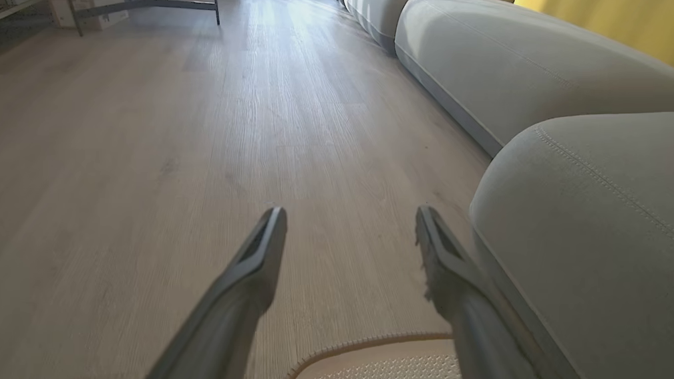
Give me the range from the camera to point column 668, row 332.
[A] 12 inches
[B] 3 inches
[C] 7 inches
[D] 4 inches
A
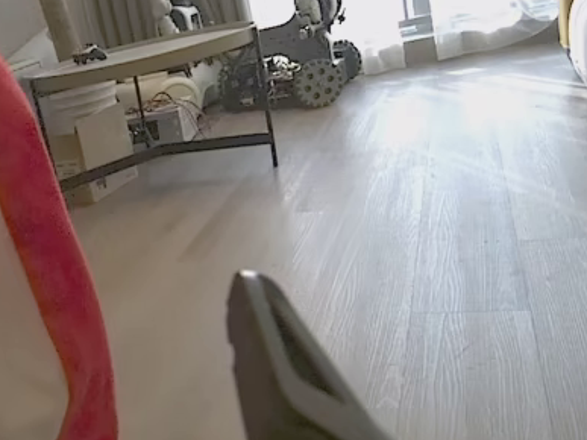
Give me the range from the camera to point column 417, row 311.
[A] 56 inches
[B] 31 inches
A
